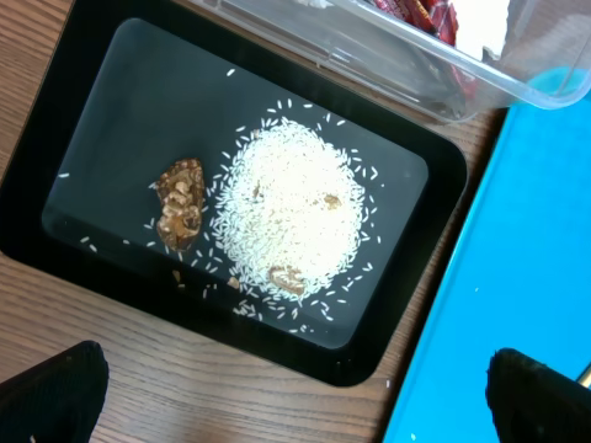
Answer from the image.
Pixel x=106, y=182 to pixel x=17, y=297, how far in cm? 10.8 centimetres
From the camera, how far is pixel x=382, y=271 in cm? 30.9 centimetres
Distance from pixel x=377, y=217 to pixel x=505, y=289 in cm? 12.4 centimetres
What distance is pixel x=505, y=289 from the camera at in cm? 31.9 centimetres
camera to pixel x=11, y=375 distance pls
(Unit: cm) 29.8 centimetres
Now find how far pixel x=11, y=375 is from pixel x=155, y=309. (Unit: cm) 12.4 centimetres
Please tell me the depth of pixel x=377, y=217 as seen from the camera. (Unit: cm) 30.3 centimetres
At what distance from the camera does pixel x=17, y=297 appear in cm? 29.1 centimetres
